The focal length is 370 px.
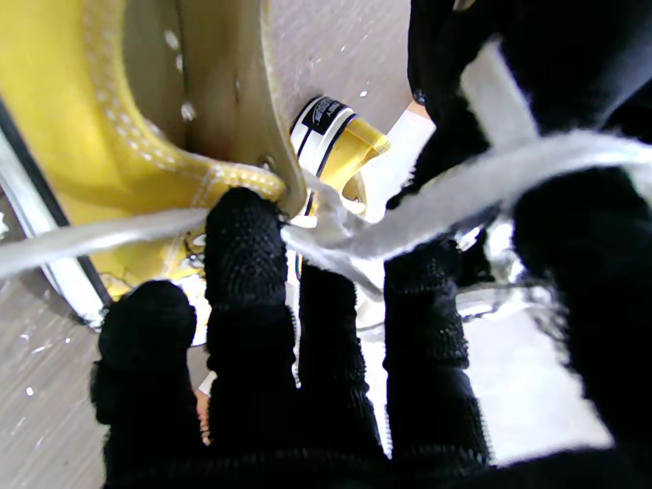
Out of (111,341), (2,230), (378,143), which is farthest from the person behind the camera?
(378,143)

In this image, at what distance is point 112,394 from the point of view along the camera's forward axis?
3.05 inches

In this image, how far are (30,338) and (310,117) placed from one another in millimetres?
212

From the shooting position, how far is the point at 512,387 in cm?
53.4

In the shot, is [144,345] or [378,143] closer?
[144,345]

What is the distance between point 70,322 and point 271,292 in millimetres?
143

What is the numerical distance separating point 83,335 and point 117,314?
0.14 m

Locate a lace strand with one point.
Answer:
(483, 183)

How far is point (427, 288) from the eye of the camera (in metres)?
0.10

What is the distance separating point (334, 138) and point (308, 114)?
0.088ft

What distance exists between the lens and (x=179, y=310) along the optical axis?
82 mm

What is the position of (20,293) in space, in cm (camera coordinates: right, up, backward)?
(-11.5, -1.8, -13.1)

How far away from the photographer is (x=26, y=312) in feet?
0.46

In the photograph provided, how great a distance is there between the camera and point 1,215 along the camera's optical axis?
0.355ft

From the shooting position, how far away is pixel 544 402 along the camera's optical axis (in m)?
0.53

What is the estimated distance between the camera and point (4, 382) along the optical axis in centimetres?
15.0

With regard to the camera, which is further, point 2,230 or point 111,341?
point 2,230

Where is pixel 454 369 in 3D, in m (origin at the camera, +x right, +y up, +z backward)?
(0.033, -0.033, -0.099)
